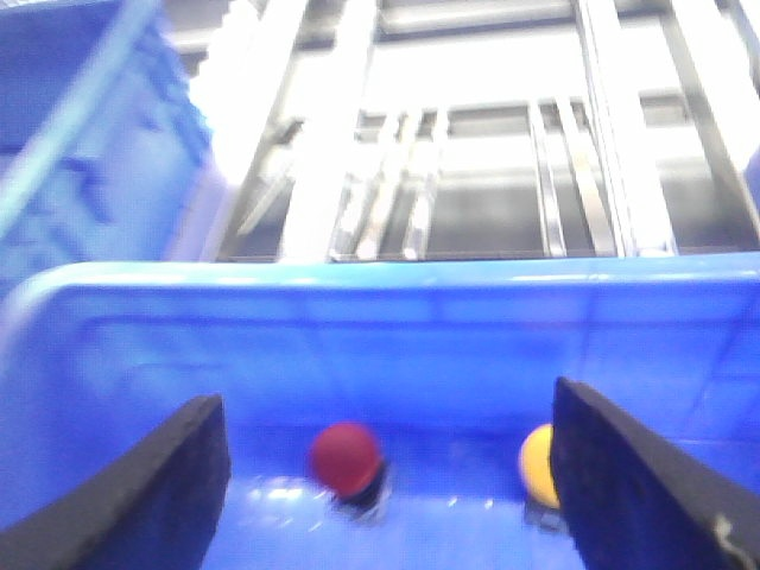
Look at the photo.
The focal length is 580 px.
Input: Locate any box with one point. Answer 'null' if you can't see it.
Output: (358, 322)
